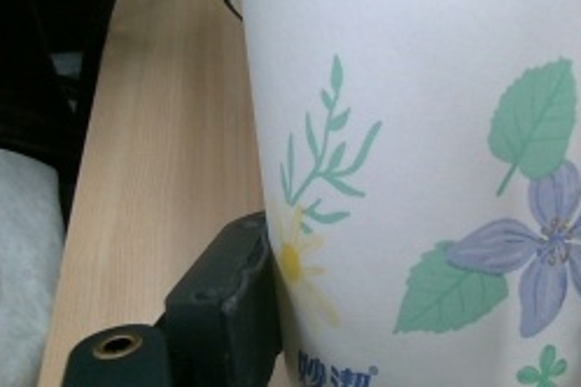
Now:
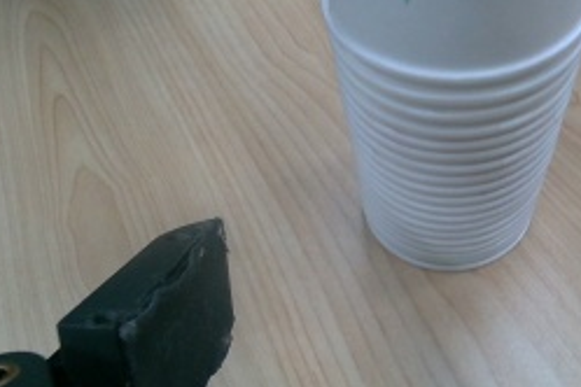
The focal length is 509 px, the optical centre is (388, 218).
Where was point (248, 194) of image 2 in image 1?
hidden
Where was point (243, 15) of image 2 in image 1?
hidden
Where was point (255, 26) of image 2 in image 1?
hidden
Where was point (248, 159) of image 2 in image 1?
hidden
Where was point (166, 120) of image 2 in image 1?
hidden
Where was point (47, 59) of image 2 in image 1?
hidden
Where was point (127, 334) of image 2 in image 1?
on the gripper
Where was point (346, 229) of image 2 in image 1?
out of view
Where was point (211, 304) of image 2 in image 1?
on the gripper
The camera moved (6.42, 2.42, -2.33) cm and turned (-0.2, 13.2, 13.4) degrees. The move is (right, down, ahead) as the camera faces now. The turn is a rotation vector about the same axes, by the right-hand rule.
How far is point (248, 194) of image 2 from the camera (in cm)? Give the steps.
Same point in image 1: hidden, so can't triangulate
Depth by eye: about 22.9 cm
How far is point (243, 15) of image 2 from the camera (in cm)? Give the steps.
Same point in image 1: hidden, so can't triangulate
Depth by eye: about 29.9 cm
